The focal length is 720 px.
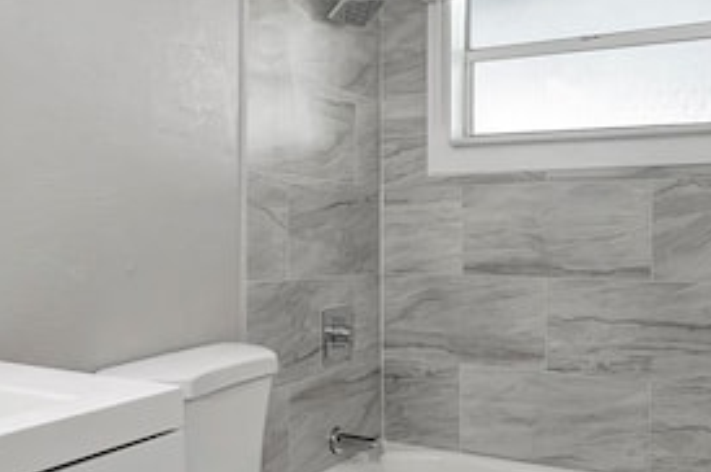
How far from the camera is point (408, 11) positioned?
9.15ft

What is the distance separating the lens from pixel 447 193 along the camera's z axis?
8.92 feet

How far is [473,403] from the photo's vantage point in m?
2.65

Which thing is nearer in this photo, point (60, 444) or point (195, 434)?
point (60, 444)

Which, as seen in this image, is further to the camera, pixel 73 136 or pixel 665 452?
pixel 665 452

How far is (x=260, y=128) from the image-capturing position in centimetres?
218

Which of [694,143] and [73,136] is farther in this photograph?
[694,143]

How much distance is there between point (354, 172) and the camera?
2.66 metres

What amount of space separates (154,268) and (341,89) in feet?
3.56

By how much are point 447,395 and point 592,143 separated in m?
1.06

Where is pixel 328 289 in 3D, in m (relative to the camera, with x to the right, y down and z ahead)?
(-0.10, 0.19, 2.50)

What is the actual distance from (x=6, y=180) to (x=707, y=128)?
203 cm

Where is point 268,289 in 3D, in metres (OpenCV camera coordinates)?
(-0.27, 0.16, 2.20)

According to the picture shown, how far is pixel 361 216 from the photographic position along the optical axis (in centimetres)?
271

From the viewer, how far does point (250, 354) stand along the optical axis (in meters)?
1.82

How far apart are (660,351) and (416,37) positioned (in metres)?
1.44

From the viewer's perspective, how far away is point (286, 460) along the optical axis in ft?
7.39

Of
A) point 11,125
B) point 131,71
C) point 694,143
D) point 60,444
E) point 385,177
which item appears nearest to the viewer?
point 60,444

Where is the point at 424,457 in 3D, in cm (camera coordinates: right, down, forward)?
(25, 82, 262)

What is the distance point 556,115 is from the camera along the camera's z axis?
262 centimetres

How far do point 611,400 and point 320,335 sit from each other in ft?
3.30

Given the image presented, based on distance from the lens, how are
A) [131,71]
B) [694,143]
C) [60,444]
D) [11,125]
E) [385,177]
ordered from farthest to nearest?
[385,177], [694,143], [131,71], [11,125], [60,444]

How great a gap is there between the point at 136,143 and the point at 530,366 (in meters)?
1.57
